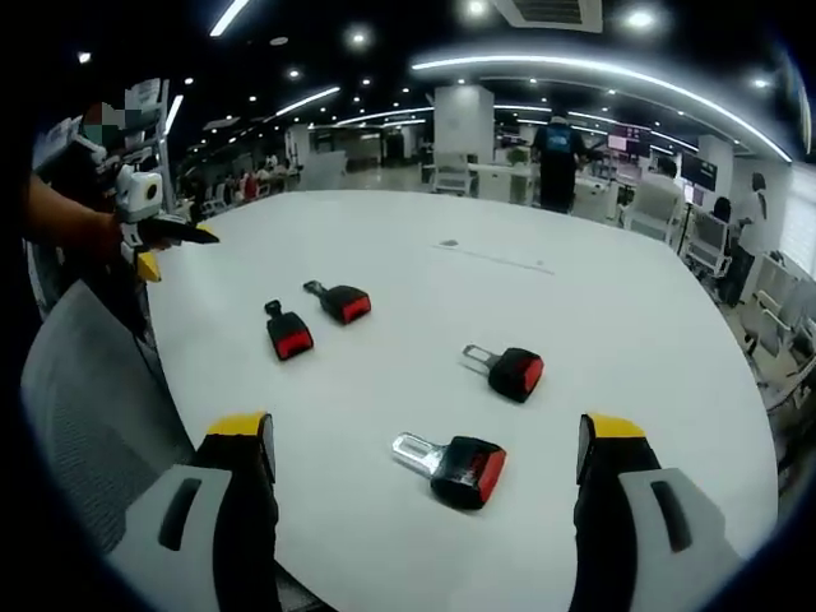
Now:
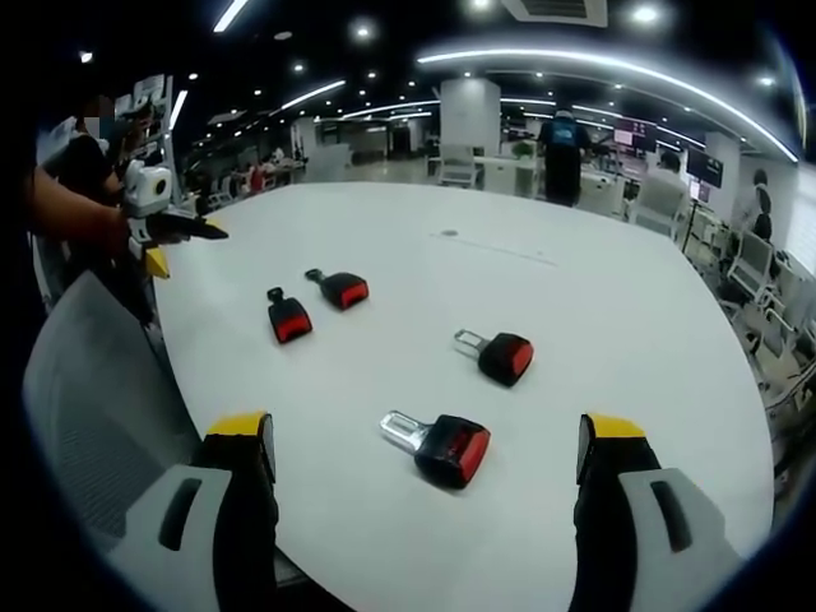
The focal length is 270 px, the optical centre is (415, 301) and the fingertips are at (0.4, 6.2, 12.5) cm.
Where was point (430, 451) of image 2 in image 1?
[446, 473]
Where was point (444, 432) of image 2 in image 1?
[460, 454]
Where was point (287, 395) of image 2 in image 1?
[289, 413]
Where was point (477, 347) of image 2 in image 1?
[486, 363]
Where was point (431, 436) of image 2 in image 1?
[447, 458]
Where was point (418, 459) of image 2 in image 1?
[434, 482]
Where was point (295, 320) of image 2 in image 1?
[295, 336]
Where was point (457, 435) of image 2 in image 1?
[473, 456]
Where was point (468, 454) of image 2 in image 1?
[485, 476]
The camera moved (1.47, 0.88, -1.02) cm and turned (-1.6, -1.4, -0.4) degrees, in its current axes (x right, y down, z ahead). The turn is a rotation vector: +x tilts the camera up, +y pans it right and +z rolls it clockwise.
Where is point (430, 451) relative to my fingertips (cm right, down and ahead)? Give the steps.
Match in image 1: (446, 473)
Lens distortion: too large to triangulate
Depth by eye ≈ 18.3 cm
Right of the camera ≈ 1.1 cm
Down from the camera ≈ 11.4 cm
From the fingertips = (right, down, depth) - fingertips = (1.1, 11.4, 18.3) - (0.4, 6.2, 12.5) = (0.7, 5.2, 5.8) cm
Between the fingers? no
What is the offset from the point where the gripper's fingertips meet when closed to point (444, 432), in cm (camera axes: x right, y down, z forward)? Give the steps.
Match in image 1: (460, 454)
Lens distortion: too large to triangulate
Depth by eye ≈ 19.3 cm
Right of the camera ≈ 2.2 cm
Down from the camera ≈ 10.3 cm
From the fingertips = (right, down, depth) - fingertips = (2.2, 10.3, 19.3) - (0.4, 6.2, 12.5) = (1.8, 4.1, 6.8) cm
Between the fingers? no
